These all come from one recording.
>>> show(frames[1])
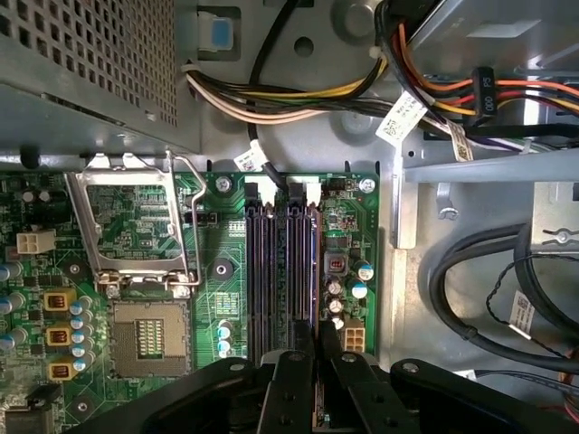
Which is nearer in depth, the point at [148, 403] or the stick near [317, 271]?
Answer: the point at [148, 403]
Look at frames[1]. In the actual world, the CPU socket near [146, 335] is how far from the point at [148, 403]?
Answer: 111 millimeters
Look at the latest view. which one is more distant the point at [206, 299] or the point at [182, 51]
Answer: the point at [206, 299]
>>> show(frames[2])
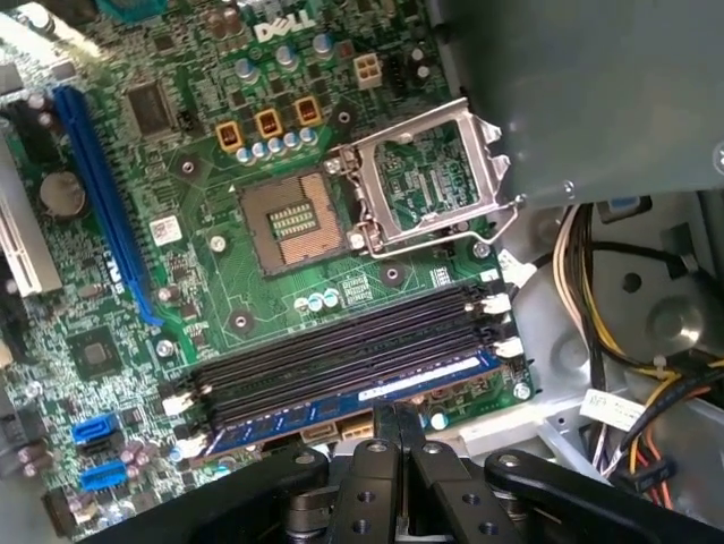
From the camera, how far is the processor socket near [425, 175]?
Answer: 207 millimeters
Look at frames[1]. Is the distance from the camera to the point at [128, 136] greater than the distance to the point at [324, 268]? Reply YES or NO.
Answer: NO
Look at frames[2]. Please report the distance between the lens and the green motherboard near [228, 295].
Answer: 210 millimeters
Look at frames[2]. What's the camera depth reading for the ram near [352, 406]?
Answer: 191 millimeters
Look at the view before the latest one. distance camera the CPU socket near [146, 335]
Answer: 185 millimeters
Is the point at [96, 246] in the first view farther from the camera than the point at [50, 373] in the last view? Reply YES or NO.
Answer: NO
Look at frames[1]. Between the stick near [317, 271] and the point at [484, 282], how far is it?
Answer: 104 millimeters
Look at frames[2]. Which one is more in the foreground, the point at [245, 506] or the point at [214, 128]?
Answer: the point at [245, 506]
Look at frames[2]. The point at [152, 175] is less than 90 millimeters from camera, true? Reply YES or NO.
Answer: NO
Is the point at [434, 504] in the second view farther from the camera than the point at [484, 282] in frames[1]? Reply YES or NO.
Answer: NO
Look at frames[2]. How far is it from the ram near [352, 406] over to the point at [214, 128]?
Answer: 138 millimeters
